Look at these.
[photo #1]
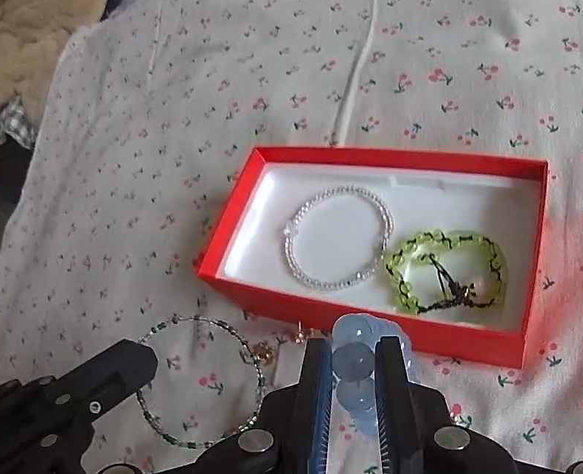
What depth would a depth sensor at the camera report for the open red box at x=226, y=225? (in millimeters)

276 millimetres

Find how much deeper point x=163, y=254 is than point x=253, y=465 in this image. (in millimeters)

287 millimetres

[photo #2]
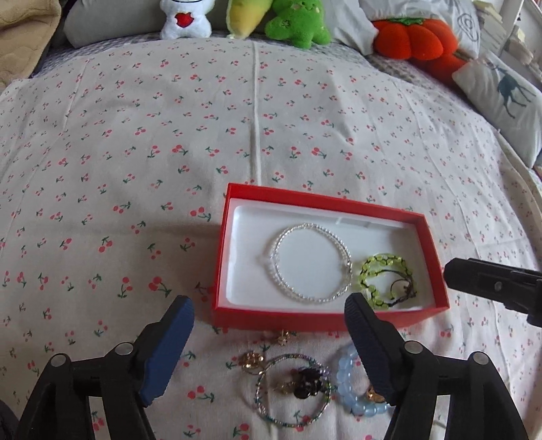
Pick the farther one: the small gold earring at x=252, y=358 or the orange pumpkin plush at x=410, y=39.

the orange pumpkin plush

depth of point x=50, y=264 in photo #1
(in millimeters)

453 millimetres

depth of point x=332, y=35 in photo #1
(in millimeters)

405 millimetres

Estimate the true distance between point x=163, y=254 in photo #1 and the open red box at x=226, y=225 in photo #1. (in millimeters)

107 millimetres

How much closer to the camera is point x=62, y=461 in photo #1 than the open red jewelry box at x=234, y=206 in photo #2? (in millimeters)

64 millimetres

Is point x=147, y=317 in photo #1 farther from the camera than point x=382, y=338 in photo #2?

yes

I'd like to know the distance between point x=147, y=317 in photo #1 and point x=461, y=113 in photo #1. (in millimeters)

278 millimetres

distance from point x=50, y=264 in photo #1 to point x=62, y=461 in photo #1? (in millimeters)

386 millimetres

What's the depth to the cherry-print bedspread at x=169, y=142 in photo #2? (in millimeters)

257 millimetres

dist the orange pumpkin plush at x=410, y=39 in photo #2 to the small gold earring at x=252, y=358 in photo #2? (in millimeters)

886 millimetres

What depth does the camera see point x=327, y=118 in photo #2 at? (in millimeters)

326 millimetres

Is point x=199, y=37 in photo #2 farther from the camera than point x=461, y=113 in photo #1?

yes

